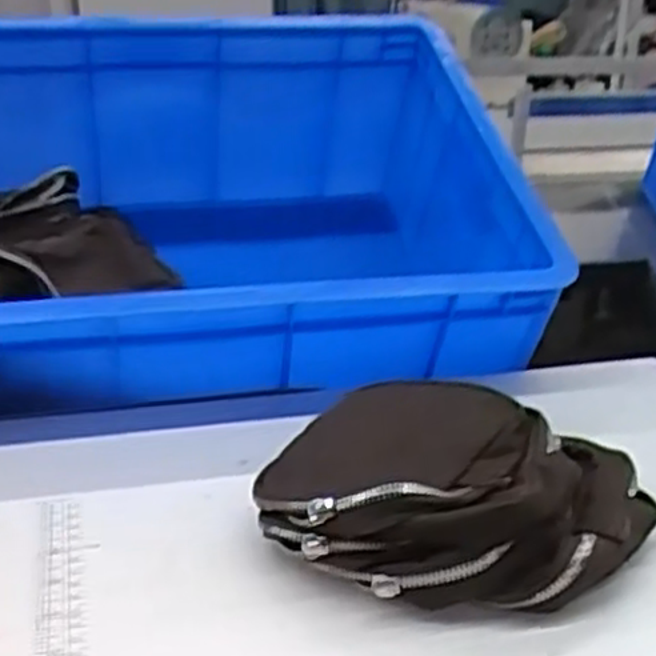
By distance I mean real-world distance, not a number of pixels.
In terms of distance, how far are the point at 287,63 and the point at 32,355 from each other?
409mm

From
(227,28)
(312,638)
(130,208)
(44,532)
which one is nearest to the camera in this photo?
(312,638)

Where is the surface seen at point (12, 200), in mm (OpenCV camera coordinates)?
(-251, -101, 718)

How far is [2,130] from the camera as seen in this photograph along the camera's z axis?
2.635 ft

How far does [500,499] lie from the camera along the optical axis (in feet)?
1.347

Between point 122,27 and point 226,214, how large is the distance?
0.229 meters

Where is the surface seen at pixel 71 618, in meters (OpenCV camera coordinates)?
(-0.115, 0.130, 0.400)

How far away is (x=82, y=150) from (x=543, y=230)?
442 mm

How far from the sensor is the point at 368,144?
3.013 feet

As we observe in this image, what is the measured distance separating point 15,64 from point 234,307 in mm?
349

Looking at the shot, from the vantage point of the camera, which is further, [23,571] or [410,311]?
[410,311]

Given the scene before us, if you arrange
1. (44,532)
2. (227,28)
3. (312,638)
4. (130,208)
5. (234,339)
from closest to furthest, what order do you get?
(312,638) → (44,532) → (234,339) → (227,28) → (130,208)

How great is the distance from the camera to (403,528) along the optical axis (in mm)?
403

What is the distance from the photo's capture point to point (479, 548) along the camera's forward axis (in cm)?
39.6

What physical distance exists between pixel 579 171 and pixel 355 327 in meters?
0.648

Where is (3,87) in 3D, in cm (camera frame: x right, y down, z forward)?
(-28.0, -20.7, 78.2)

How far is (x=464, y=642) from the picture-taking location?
387 millimetres

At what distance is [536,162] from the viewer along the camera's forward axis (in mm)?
1123

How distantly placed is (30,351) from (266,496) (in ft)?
0.659

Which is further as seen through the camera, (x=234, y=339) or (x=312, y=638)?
(x=234, y=339)

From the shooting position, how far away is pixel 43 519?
0.465 meters

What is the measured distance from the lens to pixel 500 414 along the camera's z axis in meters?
0.485

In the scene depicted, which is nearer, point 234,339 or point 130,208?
point 234,339
